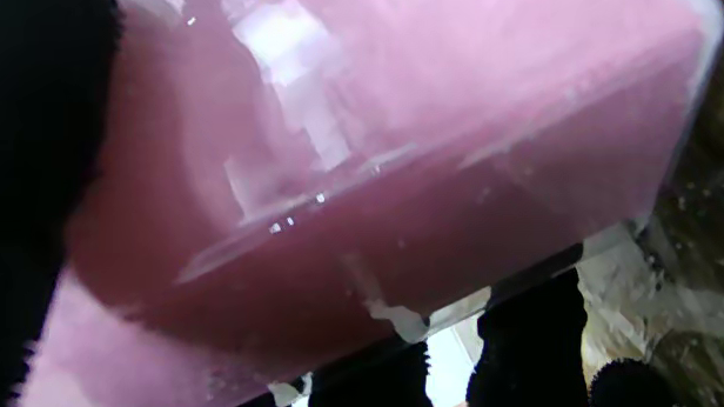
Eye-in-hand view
Q: Can you tell how far the bottle seen at <383, 108> is from the camera?
A. 77 mm B. 38 mm
A: A
Q: Give me the range from the camera to the spot at pixel <514, 114>.
A. 22 mm B. 41 mm C. 139 mm D. 76 mm
A: D
Q: Camera-to-spot at pixel <202, 219> range?
A. 33 mm B. 74 mm
A: B
Q: Looking at this photo, is the spot at pixel <710, 168> or the spot at pixel <490, 26> farther from where the picture was taken?
A. the spot at pixel <710, 168> B. the spot at pixel <490, 26>
A: A
Q: Quick one: depth of the spot at pixel <213, 25>?
A. 38 mm B. 83 mm C. 18 mm
A: B
